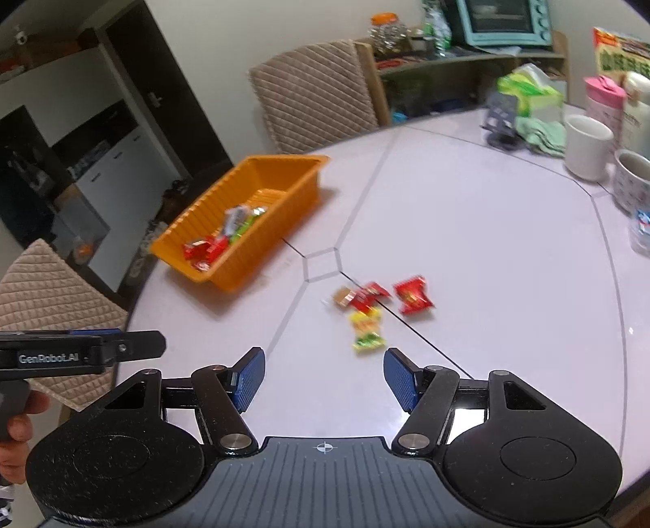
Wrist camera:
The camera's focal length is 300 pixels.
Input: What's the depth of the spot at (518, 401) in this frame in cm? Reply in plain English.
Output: It's about 7.2 centimetres away.
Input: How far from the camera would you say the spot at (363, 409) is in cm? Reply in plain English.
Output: I'd say 25.8 centimetres.
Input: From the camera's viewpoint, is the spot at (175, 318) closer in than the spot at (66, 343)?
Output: no
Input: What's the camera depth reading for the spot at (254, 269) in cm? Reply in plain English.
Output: Maybe 43.5 centimetres.
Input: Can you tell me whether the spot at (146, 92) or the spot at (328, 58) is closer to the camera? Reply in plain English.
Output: That would be the spot at (328, 58).
